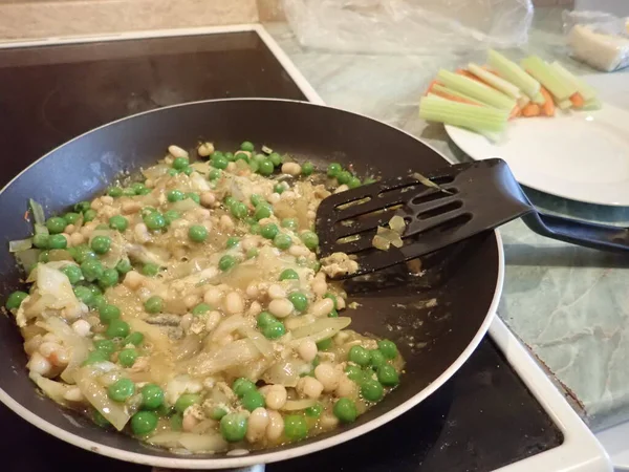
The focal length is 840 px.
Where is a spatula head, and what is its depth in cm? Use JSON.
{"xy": [420, 212], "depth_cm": 47.1}
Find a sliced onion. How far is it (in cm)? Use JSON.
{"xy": [190, 442], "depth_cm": 39.3}
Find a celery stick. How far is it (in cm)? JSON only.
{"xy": [462, 114], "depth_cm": 58.8}
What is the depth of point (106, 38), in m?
0.74
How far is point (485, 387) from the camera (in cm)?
42.1
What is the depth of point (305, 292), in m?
0.47
